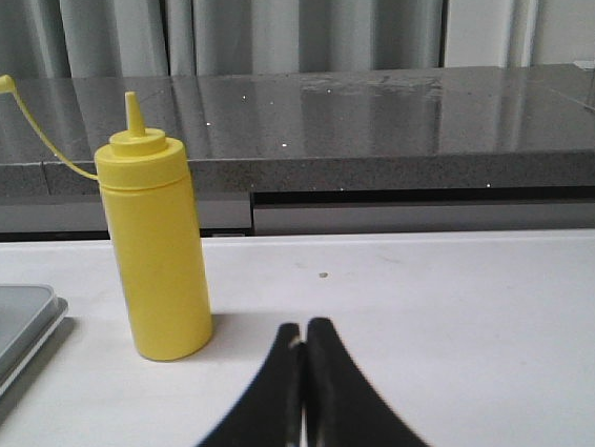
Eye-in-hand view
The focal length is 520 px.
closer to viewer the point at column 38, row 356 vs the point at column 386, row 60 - The point at column 38, row 356
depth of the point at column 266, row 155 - 57 centimetres
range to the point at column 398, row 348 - 41 centimetres
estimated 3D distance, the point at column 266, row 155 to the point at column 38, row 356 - 29 centimetres
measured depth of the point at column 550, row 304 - 45 centimetres
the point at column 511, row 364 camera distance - 38 centimetres
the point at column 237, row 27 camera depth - 113 centimetres
